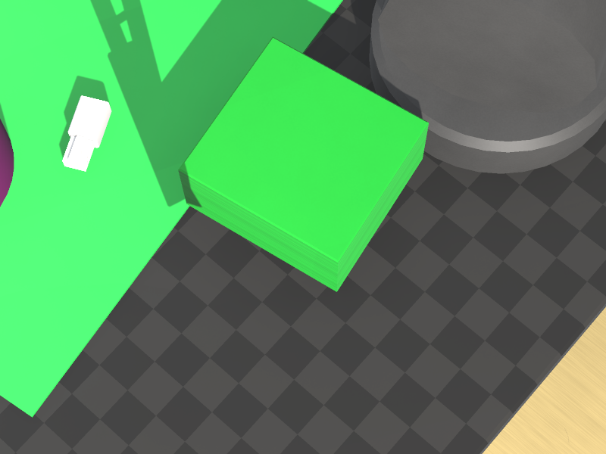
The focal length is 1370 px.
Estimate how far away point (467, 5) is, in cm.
57.9
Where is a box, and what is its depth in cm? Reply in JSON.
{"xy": [304, 163], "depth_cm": 65.6}
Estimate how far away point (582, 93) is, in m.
0.612
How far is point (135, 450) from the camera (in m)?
0.656
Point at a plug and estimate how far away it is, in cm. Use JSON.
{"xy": [85, 132], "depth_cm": 70.0}
